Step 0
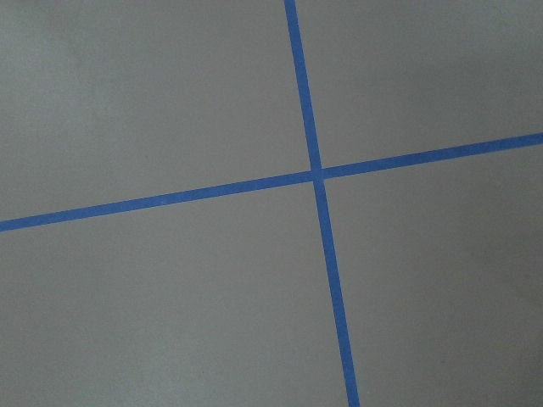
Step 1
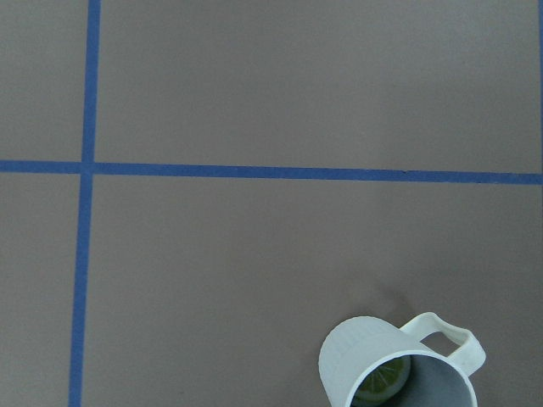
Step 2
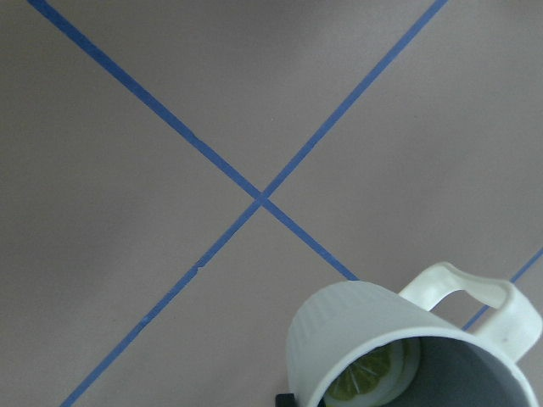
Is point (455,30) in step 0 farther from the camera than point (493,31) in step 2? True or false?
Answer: False.
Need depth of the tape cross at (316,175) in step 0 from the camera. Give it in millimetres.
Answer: 359 mm.
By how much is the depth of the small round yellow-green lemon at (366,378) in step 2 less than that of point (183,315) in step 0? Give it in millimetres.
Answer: 171 mm.
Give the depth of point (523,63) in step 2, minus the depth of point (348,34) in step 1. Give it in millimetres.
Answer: 120 mm.
